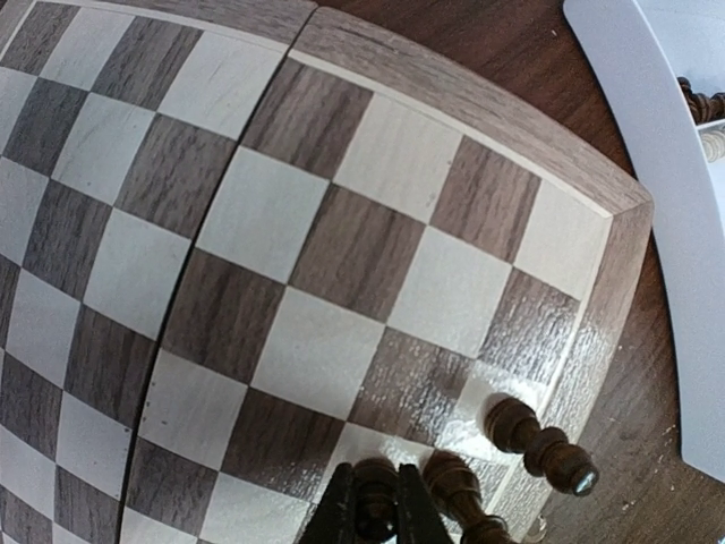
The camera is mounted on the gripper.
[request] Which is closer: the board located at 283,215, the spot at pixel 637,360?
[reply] The board located at 283,215.
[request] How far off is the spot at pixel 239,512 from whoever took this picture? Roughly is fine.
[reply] 10 centimetres.
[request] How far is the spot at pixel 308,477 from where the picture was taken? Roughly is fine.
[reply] 10 centimetres.
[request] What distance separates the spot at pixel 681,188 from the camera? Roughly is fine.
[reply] 12 centimetres.
